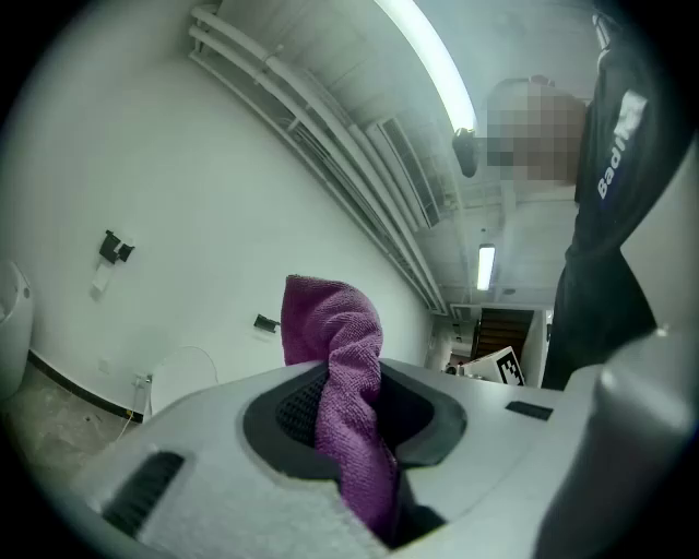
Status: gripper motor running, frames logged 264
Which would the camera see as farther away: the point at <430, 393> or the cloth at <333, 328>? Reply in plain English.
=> That would be the cloth at <333, 328>.
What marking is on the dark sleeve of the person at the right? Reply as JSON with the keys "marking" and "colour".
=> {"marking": "lettering", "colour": "white"}
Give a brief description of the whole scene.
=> A wide-angle view shows a pale-walled room with pipes running along the top of the wall and bright lights overhead. A grey gripper with dark openings fills the foreground with a twisted purple cloth at its centre. A person in a dark top, with their face blurred out, stands on the right.
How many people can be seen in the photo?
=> Just one person
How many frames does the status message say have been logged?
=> The status message says 264 frames have been logged.
